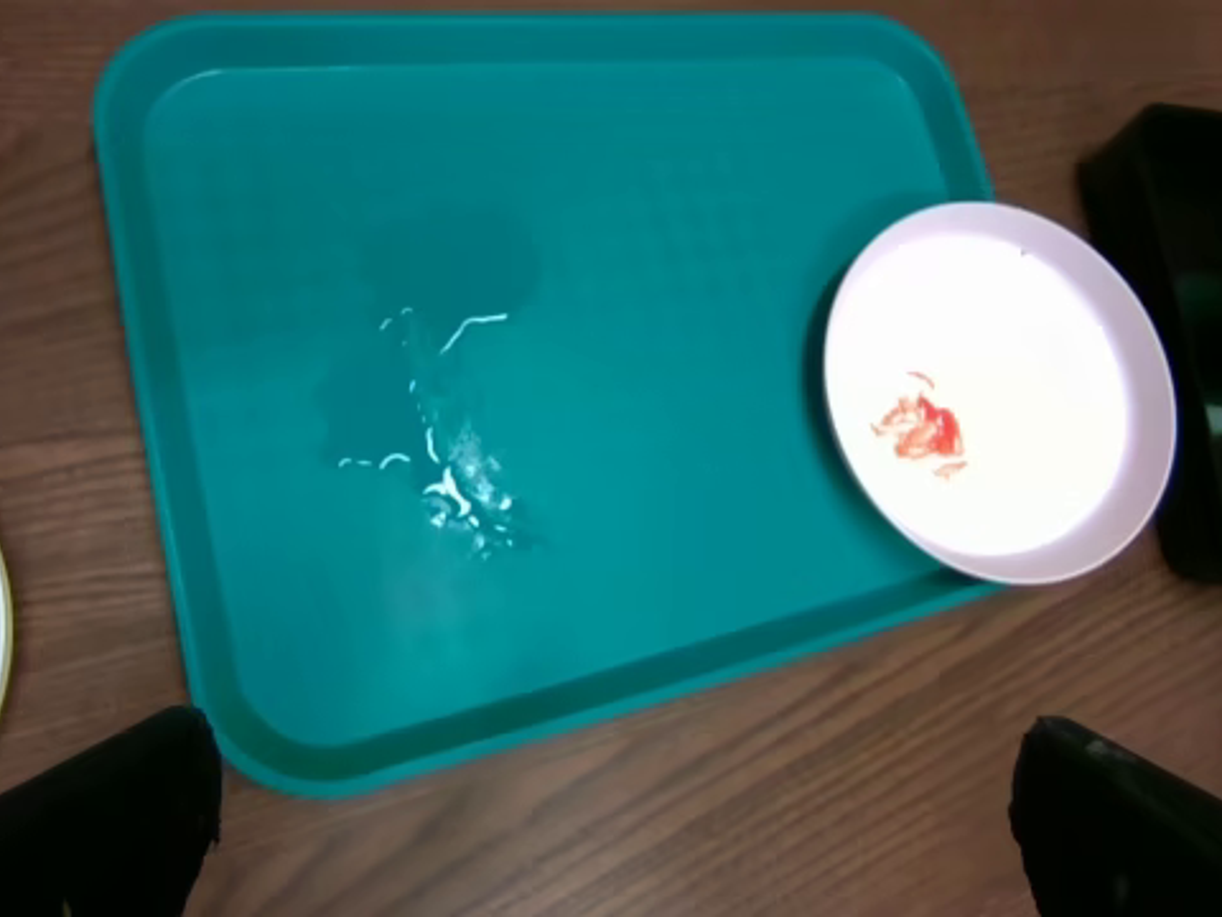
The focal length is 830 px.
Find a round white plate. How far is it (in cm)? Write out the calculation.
Pixel: (989, 322)
Endpoints: (862, 255), (1136, 529)
Apparent size = sqrt((1136 - 862)**2 + (529 - 255)**2) = 387 px
Actual size ~ 18.5 cm
Depth = focal length * actual size / apparent size = 830 * 18.5 / 387 = 39.7 cm
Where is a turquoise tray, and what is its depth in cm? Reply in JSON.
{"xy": [492, 230], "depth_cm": 35.8}
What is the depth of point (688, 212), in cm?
39.1
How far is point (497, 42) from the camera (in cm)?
37.1
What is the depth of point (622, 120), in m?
0.39
